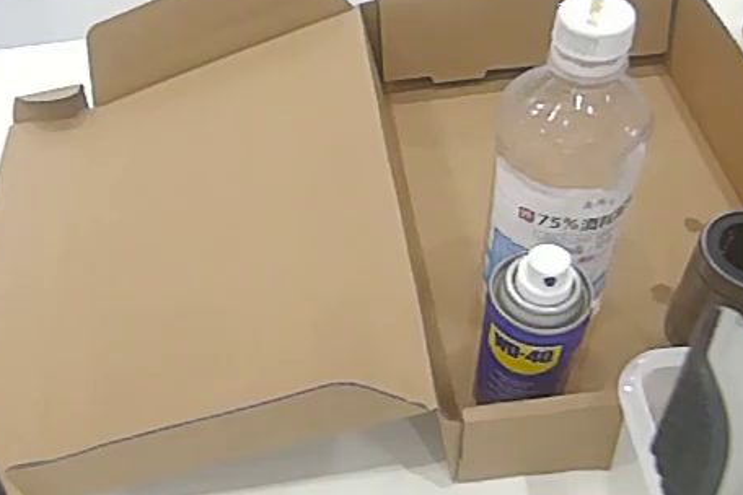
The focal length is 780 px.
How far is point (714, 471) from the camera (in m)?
0.095
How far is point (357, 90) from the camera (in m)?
0.466
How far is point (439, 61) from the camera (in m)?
0.544
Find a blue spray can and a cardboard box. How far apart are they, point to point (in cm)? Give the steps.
Blue spray can: pixel (538, 305), depth ≈ 31.6 cm
Cardboard box: pixel (241, 256), depth ≈ 42.1 cm
Gap in the image plane ≈ 12.9 cm
Depth gap = 42.1 - 31.6 = 10.5 cm
Total distance = sqrt(gap in the image plane^2 + depth gap^2) = sqrt(12.9^2 + 10.5^2) = 16.6 cm
